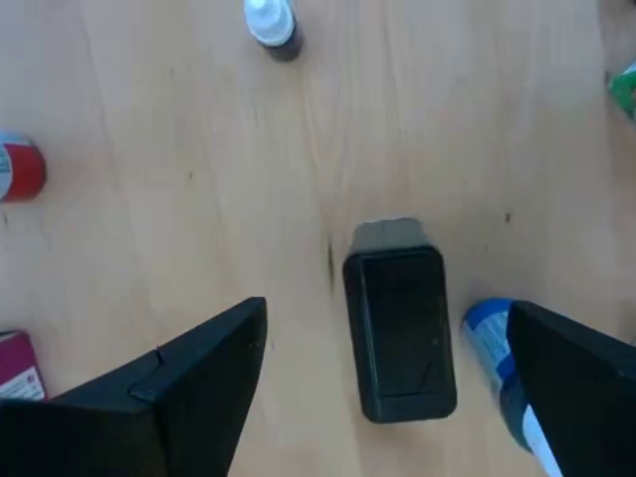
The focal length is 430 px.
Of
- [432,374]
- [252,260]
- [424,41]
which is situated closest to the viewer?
[432,374]

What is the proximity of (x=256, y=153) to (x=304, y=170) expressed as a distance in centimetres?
2.5

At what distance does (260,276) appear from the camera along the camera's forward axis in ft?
0.721

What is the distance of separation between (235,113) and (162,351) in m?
0.156

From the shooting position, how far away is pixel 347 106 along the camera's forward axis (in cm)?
20.2

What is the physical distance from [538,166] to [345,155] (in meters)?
0.091

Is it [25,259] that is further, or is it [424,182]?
[25,259]

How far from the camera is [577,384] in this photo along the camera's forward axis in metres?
0.075

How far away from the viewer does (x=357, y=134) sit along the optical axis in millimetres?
203

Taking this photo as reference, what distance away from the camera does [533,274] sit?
7.98 inches

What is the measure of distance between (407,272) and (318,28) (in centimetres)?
13.1

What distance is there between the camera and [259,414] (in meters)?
0.231

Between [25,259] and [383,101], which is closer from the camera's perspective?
[383,101]

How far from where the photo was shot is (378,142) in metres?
0.203

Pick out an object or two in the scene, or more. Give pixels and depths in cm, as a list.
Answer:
- small dark rectangular tin [398,318]: 13.1 cm
- blue bottle [489,337]: 17.2 cm

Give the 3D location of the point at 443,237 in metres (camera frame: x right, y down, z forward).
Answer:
(0.061, 0.000, 0.206)

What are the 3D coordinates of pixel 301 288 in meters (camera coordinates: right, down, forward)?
(-0.008, 0.025, 0.218)

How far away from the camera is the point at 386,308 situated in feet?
0.428
